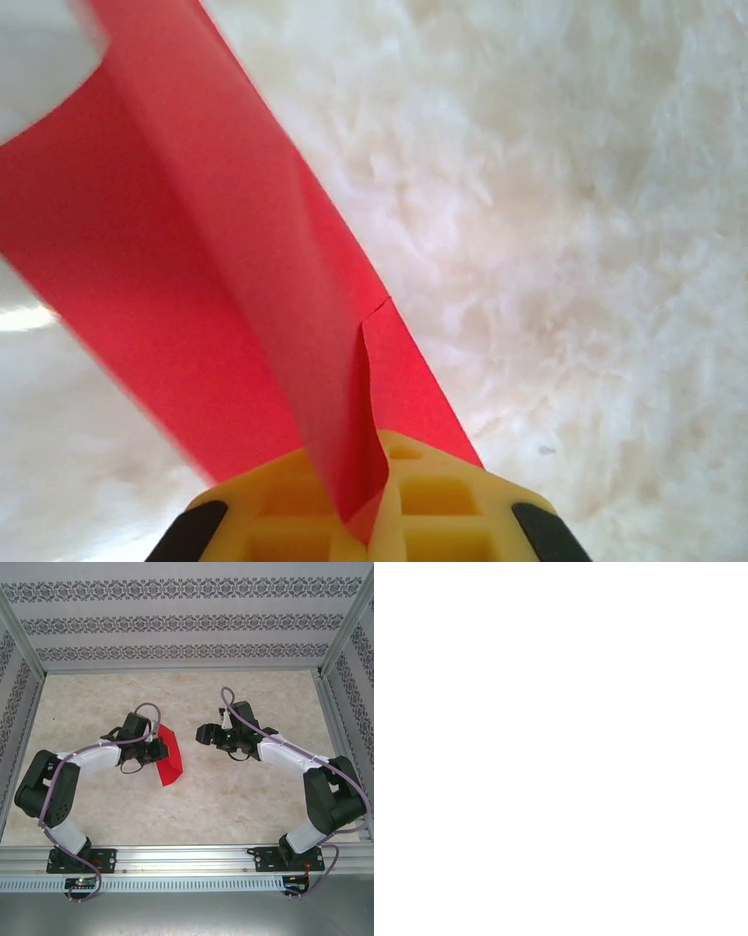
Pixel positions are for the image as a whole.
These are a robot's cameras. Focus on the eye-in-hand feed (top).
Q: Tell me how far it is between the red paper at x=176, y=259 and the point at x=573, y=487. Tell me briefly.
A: Between the red paper at x=176, y=259 and the point at x=573, y=487, the distance is 258 millimeters.
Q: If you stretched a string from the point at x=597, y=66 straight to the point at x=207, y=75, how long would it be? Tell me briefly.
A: The distance of the point at x=597, y=66 from the point at x=207, y=75 is about 229 millimeters.
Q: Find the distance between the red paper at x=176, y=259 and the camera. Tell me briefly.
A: The estimated depth of the red paper at x=176, y=259 from the camera is 159 millimeters.
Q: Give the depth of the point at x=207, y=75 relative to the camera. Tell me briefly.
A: The point at x=207, y=75 sits 163 millimeters from the camera.
